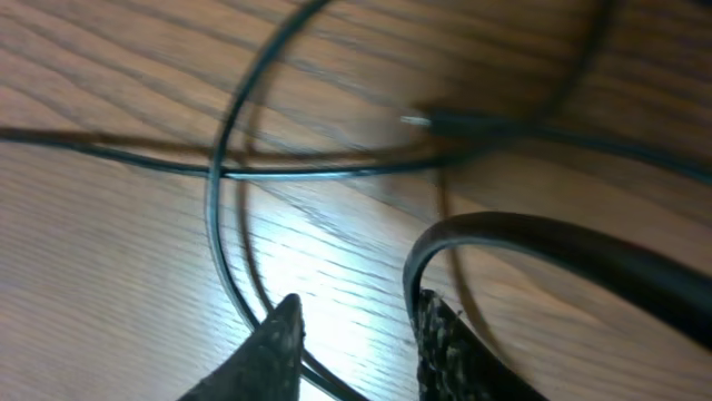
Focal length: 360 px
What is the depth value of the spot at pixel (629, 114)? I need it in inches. 4.6
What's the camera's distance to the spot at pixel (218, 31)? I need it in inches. 5.2
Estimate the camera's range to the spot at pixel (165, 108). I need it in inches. 5.6
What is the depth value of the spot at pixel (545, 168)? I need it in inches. 4.9
